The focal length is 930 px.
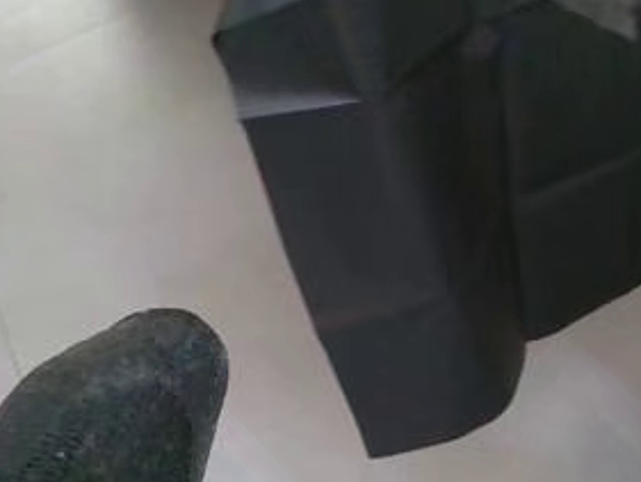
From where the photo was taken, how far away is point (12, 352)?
129.0 centimetres

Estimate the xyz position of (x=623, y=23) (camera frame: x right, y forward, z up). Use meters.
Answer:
(0.122, 0.360, 0.087)

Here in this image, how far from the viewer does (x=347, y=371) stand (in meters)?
0.805

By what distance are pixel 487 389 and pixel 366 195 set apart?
27.4cm

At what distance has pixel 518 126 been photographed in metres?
0.705

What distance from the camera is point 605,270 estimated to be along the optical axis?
2.823ft

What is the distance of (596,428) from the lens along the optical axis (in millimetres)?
960

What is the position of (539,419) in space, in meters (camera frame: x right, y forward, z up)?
(0.237, 0.987, -0.193)

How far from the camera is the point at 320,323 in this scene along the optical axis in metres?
0.762

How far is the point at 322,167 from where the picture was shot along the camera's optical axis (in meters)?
0.637

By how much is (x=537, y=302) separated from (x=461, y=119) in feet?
0.873

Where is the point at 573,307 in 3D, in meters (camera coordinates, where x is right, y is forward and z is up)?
(0.243, 0.874, -0.064)

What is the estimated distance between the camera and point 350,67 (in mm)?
578

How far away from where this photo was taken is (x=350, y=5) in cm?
54.9
